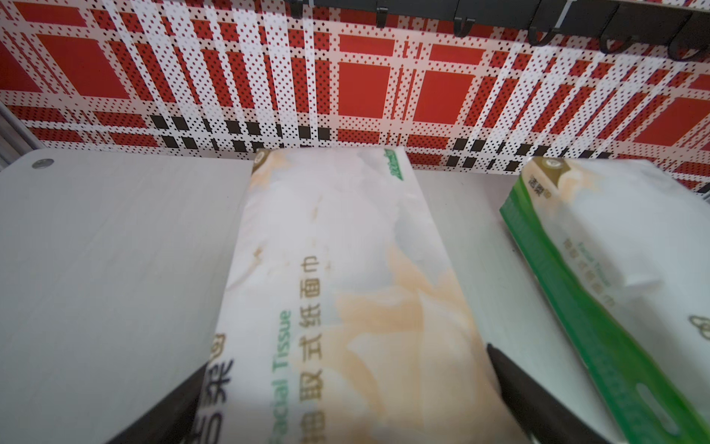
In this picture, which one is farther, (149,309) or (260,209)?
(149,309)

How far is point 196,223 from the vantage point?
0.171 meters

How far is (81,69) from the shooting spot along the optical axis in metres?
0.332

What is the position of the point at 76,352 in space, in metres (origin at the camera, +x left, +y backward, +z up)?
(0.130, -0.119, -0.056)

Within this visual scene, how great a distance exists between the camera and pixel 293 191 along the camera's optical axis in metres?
0.116

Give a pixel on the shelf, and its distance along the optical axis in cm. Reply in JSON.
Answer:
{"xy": [110, 250], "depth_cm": 15.4}

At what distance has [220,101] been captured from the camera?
365 mm

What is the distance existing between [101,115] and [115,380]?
0.441 meters

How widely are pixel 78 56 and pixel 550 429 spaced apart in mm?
533

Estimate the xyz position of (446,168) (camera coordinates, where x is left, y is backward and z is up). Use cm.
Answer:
(-16.8, -46.2, 9.3)

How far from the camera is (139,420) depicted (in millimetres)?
66

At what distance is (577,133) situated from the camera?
1.325 ft

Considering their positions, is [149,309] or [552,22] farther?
[552,22]

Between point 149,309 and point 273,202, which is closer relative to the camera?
point 273,202

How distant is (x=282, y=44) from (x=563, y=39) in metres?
0.348

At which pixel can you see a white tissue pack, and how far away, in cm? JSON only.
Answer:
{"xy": [336, 250], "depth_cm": 9.3}

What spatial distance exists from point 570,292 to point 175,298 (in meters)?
0.212

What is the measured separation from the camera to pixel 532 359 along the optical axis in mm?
132
